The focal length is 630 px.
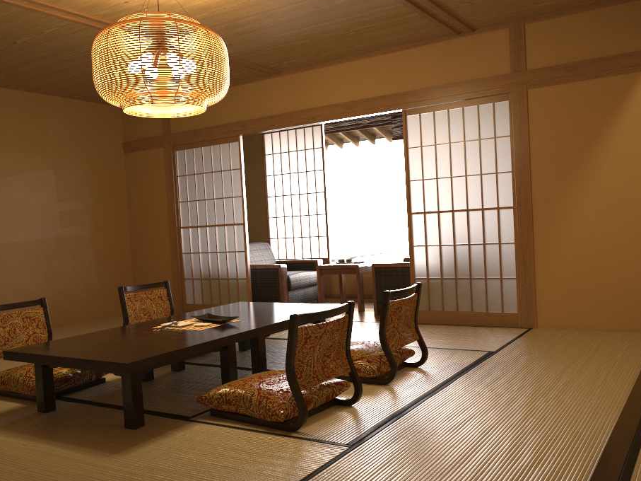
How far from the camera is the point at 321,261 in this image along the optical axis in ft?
24.9

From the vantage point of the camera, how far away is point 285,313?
4.24 m

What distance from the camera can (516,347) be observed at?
14.5ft

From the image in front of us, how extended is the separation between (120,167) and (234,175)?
3.09m

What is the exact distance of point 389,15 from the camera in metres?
4.79

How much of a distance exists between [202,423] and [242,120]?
164 inches

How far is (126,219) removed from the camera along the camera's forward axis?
7637 millimetres

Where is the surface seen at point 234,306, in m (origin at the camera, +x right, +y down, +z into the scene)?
(-0.66, 0.51, 4.79)

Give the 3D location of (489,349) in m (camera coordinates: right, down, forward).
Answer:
(1.20, 0.77, 4.41)

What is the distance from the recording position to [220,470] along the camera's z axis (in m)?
2.46

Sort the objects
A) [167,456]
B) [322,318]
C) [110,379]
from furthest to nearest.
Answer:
[110,379] > [322,318] > [167,456]

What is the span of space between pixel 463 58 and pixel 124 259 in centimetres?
460

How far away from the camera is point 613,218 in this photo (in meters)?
4.74

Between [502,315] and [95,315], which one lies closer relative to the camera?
[502,315]

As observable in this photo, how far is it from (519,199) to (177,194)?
12.8 feet

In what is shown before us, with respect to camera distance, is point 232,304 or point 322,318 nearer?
point 322,318

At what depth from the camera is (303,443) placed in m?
2.71

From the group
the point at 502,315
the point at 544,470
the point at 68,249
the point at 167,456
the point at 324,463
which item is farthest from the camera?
the point at 68,249

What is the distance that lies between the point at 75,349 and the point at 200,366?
1173 millimetres

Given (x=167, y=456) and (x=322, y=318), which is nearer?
(x=167, y=456)

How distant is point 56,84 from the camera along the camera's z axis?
6379mm

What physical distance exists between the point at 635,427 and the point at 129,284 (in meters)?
6.33

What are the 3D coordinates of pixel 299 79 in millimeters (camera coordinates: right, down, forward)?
(-209, -1589, 6227)
